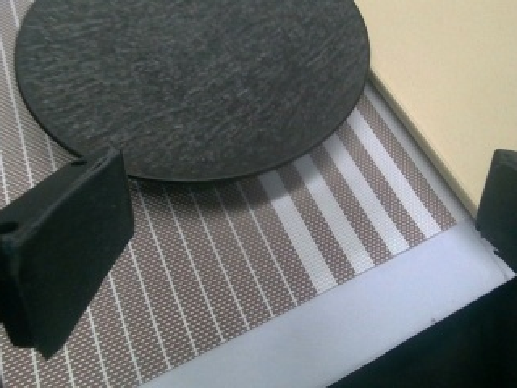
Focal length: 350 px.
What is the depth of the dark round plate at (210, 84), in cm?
19.2
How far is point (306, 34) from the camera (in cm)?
22.5
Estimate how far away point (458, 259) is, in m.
0.187
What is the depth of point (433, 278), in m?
0.181
